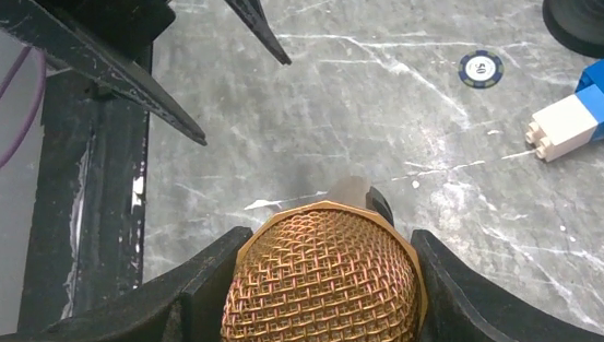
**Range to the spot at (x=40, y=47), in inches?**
Roughly 9.1 in.

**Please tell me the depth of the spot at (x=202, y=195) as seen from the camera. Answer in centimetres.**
Roughly 45.6 cm.

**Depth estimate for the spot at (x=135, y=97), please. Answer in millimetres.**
Roughly 249 mm.

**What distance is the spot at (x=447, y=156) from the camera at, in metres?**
Roughly 0.402 m.

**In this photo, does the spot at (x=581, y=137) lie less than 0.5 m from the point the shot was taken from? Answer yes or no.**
Yes.

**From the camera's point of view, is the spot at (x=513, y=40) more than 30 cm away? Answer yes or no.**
Yes.

